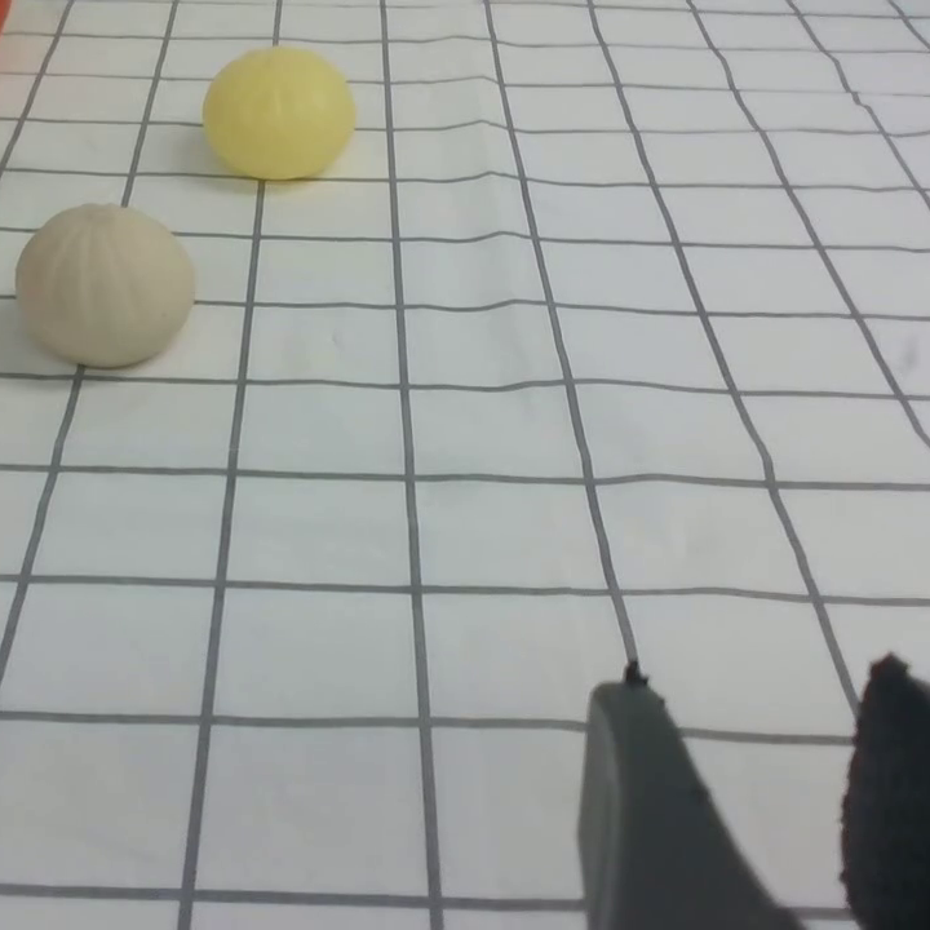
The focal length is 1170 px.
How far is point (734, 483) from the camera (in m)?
0.315
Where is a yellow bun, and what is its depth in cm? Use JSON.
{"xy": [280, 114], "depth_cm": 40.7}
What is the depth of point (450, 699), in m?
0.263
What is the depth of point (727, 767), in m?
0.251
